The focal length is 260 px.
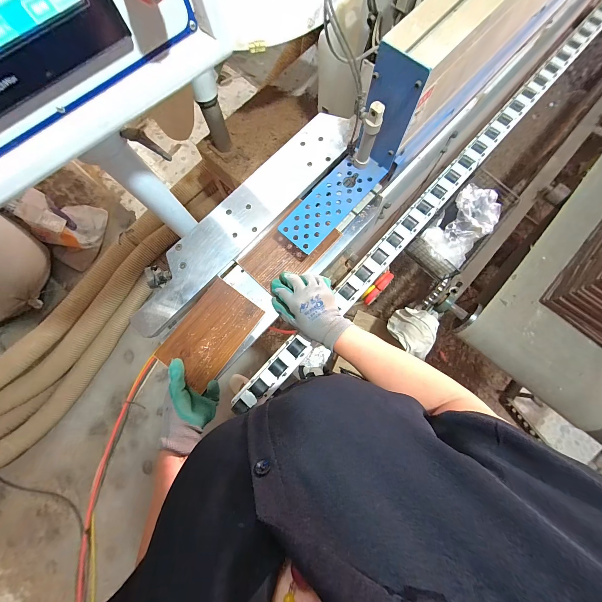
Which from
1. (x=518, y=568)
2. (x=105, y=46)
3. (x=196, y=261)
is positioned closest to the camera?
(x=518, y=568)

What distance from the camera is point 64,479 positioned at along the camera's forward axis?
1.327 m

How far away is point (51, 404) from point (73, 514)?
21.93 inches

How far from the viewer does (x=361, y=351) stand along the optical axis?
40.8cm

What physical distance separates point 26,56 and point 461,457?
50.4 centimetres

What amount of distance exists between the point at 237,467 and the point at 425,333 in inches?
27.47

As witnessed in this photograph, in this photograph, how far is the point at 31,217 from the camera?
52.70 inches

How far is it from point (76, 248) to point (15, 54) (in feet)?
5.580

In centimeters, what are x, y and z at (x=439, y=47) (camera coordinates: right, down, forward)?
(16.9, -30.9, 31.4)

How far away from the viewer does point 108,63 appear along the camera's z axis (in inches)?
10.95

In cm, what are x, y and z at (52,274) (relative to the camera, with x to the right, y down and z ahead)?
(-153.3, -16.0, 158.7)

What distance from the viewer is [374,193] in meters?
0.542

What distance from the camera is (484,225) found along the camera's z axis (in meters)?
0.587

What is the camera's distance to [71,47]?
25.1 centimetres

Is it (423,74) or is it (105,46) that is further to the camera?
(423,74)

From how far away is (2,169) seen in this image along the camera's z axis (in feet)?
0.943

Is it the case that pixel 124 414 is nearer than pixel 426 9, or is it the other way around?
pixel 426 9

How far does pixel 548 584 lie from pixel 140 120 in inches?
100.71

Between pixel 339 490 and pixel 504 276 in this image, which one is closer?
pixel 339 490

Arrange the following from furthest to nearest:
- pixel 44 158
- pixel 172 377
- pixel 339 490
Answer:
pixel 172 377 > pixel 44 158 > pixel 339 490

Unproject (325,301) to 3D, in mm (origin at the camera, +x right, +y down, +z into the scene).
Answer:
(41, 1, 444)

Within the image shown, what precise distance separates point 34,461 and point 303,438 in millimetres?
1945

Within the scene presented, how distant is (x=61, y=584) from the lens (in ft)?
4.071
